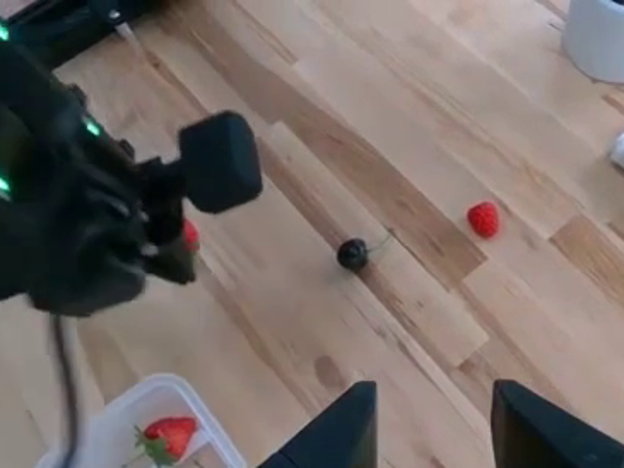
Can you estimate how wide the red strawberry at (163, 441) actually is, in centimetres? approximately 3.9 cm
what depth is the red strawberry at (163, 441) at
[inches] approximately 15.2 in
